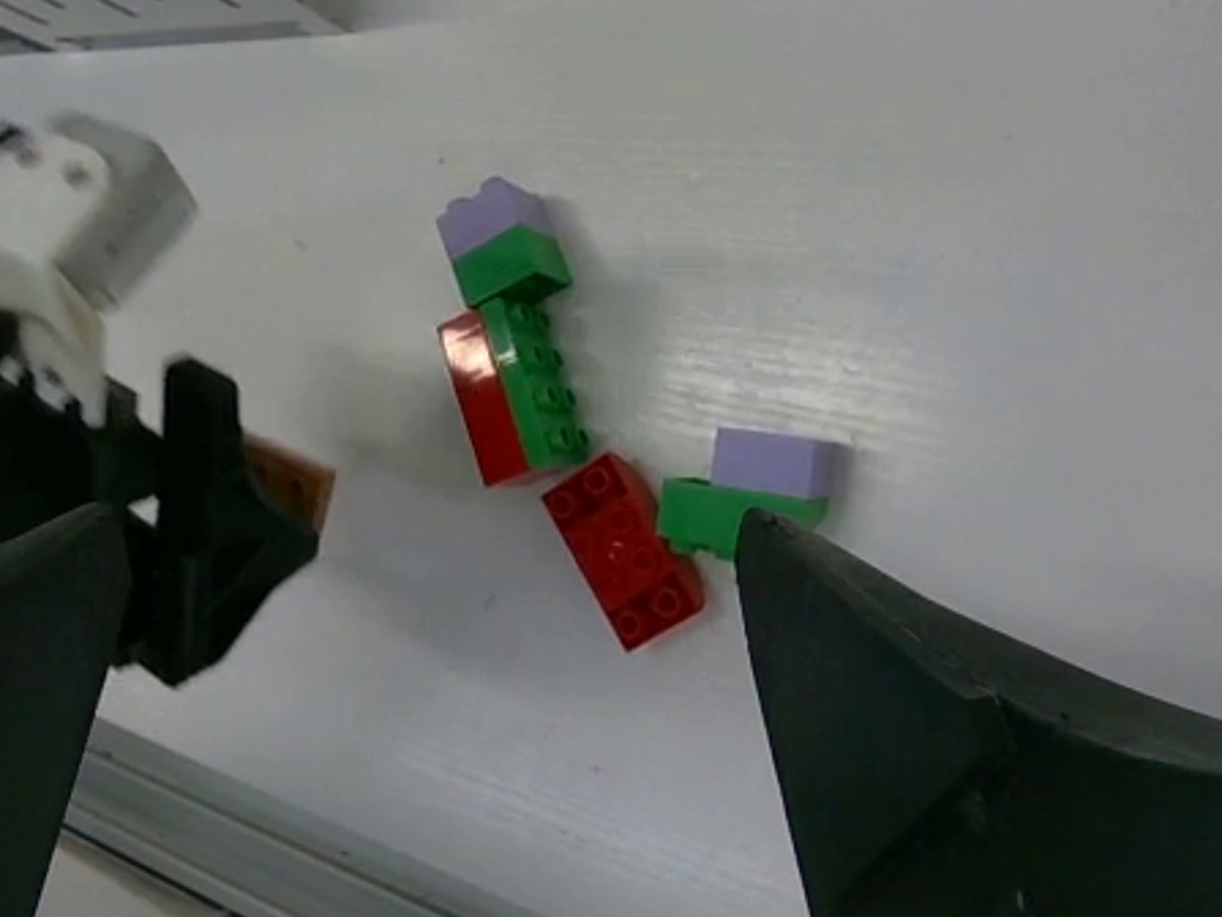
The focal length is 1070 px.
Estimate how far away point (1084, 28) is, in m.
0.326
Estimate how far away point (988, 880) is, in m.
0.077
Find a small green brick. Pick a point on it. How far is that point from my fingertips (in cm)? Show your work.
Where the fingertips would meet: pixel (426, 534), depth ≈ 14.9 cm
Small green brick: pixel (519, 266), depth ≈ 38.4 cm
Ahead = object depth − fingertip depth = 38.4 − 14.9 = 23.5 cm
Right of the fingertips ≈ 2.4 cm
Down from the fingertips ≈ -6.6 cm
Distance = √(ahead² + right² + down²) = √(23.5² + 2.4² + (-6.6)²) = 24.5 cm
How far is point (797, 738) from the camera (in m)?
0.121
